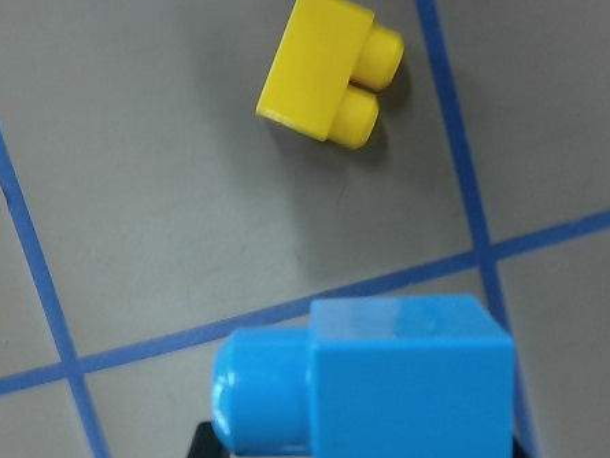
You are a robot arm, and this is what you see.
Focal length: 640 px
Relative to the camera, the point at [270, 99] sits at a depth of 30.3 cm.
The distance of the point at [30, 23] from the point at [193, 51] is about 8.5 cm.
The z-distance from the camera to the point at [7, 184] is 34.3 cm.
